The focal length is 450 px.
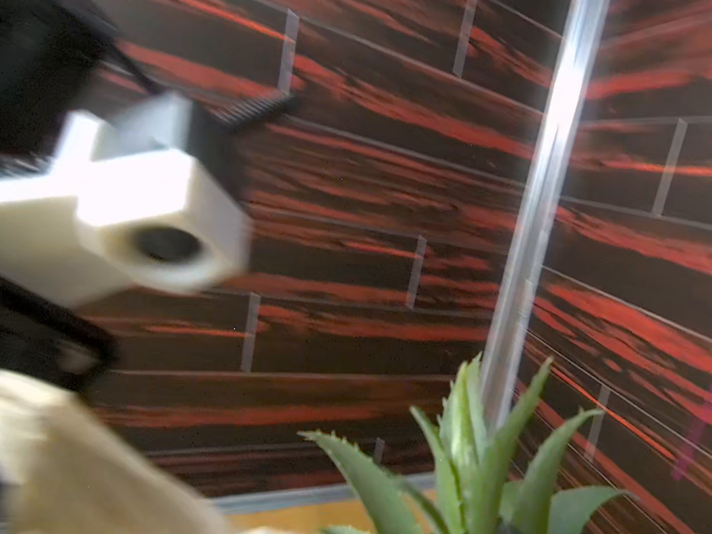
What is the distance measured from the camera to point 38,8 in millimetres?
185

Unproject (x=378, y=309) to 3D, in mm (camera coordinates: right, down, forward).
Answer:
(44, 64, 732)

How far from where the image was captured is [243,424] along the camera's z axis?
0.72 meters

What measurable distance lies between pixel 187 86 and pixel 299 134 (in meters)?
0.13

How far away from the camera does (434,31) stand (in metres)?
0.65

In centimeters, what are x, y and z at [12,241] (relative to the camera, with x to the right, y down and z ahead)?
(-9.3, -0.6, 15.4)

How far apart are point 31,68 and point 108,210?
8.5 cm

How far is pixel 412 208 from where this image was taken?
2.306 ft

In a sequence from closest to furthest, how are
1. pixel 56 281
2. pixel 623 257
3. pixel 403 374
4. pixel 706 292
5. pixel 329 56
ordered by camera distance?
pixel 56 281
pixel 706 292
pixel 623 257
pixel 329 56
pixel 403 374

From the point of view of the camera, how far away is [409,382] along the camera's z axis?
777 millimetres

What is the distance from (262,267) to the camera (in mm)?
675

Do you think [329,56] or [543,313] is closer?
[329,56]

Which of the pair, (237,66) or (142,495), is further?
(237,66)

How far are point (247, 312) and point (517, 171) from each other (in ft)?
1.54

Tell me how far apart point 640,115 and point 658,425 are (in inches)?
15.11

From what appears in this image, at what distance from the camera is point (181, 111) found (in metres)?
0.16

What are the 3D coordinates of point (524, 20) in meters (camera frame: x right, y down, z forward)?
(0.259, -0.348, 0.671)

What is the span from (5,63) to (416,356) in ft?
2.15

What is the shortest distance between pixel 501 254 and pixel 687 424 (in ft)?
1.28

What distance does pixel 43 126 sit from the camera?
0.20 meters

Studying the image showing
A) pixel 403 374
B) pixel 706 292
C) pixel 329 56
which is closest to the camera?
pixel 706 292

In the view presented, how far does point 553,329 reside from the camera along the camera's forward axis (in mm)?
690

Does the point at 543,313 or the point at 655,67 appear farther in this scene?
the point at 543,313
